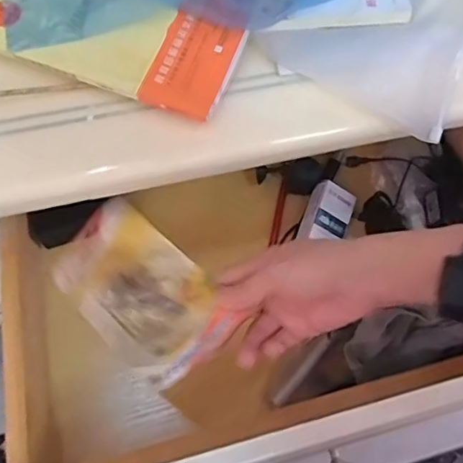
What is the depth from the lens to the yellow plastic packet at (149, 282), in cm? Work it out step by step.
Edges: (81, 231), (201, 356)
Physical size across the line of sight: about 13.3 cm
Size in the image = sqrt((201 - 81)^2 + (356 - 231)^2) = 173 px
Focal length: about 560 px
Distance from the camera = focal length * physical size / size in the image = 560 * 13.3 / 173 = 43.1 cm
